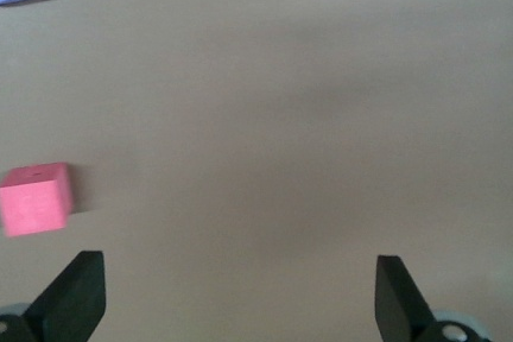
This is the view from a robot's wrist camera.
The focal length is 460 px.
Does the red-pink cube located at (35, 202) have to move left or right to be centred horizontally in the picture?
Right.
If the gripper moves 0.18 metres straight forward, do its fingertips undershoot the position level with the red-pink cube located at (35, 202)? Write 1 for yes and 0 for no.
1
